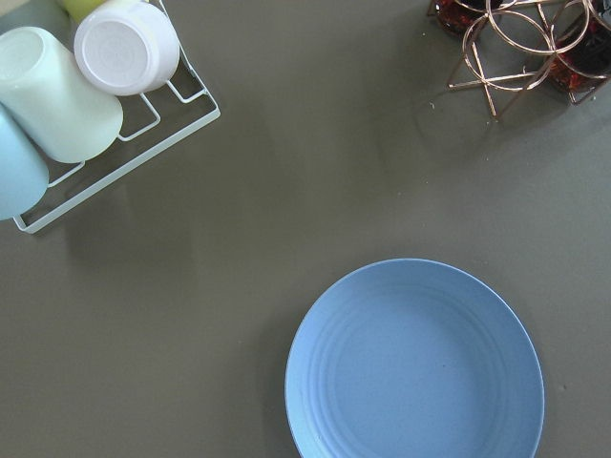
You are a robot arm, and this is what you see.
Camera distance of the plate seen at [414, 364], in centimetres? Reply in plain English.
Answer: The camera is separated from the plate seen at [414, 364] by 41.6 centimetres.
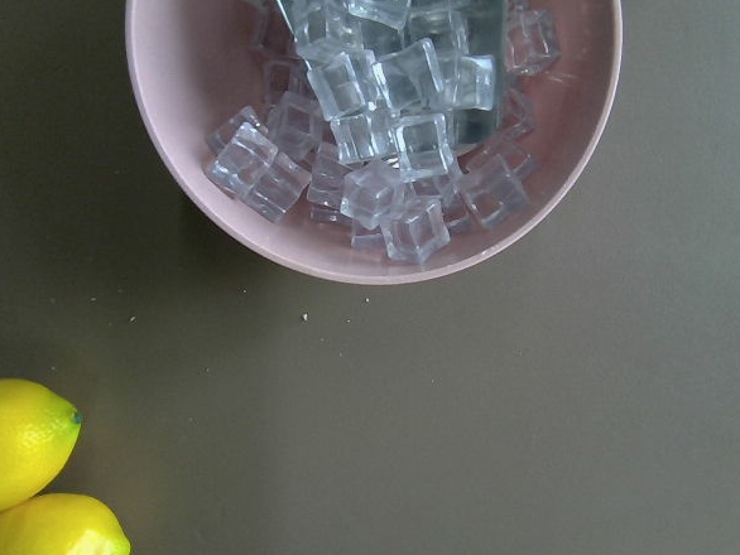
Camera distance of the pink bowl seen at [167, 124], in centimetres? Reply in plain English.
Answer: The camera is separated from the pink bowl seen at [167, 124] by 24.6 centimetres.
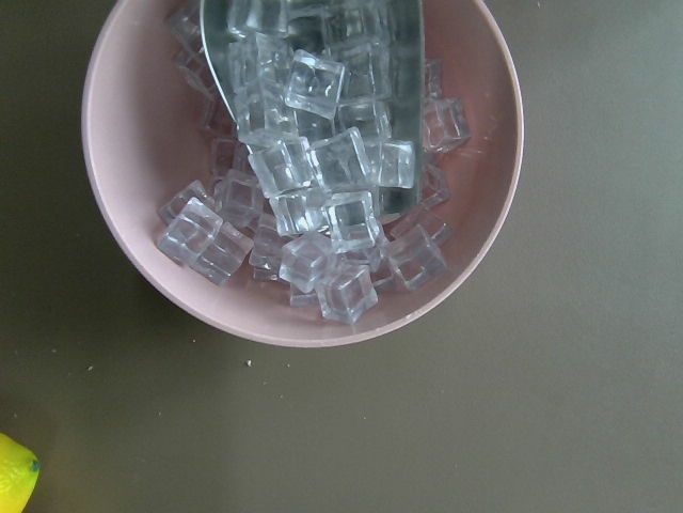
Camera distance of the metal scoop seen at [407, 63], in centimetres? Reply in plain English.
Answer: The camera is separated from the metal scoop seen at [407, 63] by 23.1 centimetres.
